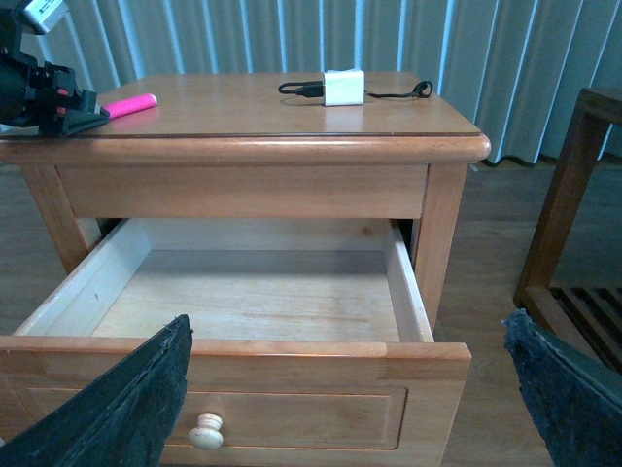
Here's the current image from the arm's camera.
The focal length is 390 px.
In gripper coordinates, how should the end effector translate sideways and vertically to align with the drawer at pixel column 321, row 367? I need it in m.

0.002 m to the left, 0.136 m down

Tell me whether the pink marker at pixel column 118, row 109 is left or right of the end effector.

Left

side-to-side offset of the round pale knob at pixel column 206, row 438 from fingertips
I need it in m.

0.084 m to the left

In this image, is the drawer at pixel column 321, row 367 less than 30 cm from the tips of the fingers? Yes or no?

Yes

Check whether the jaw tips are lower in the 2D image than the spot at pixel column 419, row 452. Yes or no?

No

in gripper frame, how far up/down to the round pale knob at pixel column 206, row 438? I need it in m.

0.194 m down

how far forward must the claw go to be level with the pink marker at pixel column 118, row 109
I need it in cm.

Approx. 36.3 cm

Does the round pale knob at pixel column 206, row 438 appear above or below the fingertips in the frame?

Below

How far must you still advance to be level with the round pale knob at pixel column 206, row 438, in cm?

Approx. 9.2 cm

